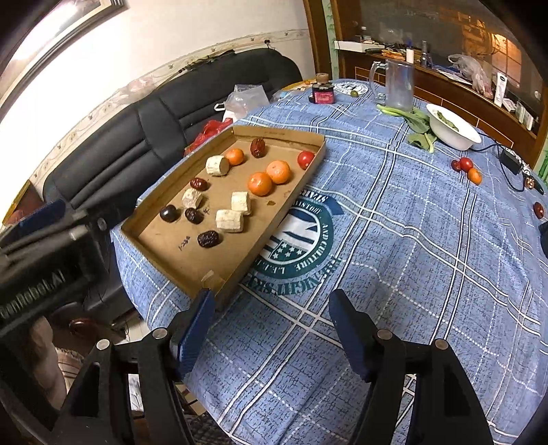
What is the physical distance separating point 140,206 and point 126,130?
0.935 m

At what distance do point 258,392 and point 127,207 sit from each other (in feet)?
0.595

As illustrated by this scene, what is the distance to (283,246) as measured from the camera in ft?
0.817

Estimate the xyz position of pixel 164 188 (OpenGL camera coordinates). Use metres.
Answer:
(-0.178, 0.081, -0.315)

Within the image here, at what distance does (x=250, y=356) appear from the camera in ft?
0.591

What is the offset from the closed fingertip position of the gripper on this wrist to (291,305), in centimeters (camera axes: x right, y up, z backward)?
(2.0, -3.5, -7.8)

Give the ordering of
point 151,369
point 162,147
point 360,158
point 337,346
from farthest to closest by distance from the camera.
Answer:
1. point 162,147
2. point 360,158
3. point 337,346
4. point 151,369

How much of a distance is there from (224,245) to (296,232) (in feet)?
0.297

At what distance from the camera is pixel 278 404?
0.141 m

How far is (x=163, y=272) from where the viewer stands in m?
0.208

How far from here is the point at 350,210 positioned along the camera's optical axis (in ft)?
0.852

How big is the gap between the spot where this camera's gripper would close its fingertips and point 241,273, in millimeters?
96

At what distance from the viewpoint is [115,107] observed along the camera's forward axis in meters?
0.833

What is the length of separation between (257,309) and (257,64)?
1.370 metres

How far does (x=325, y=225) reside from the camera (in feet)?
0.818

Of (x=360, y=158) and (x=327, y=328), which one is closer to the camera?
(x=327, y=328)

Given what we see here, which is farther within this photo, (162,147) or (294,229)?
(162,147)

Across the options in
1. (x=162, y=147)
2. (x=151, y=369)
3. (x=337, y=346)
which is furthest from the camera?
(x=162, y=147)

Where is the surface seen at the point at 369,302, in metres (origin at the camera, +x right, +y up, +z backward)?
(0.101, -0.067, -0.191)

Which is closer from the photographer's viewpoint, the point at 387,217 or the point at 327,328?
the point at 327,328

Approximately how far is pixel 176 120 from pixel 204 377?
116.8cm

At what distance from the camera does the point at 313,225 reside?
254mm

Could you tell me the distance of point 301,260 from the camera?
231mm

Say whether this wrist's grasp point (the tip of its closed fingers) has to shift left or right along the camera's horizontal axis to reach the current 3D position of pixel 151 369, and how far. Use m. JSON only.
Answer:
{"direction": "left", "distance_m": 0.040}

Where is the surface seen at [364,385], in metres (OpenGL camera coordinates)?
(0.087, -0.138, -0.144)

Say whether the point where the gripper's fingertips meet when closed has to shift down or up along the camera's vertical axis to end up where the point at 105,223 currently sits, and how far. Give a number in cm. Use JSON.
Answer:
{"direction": "up", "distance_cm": 4.3}

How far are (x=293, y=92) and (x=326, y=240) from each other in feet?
3.423
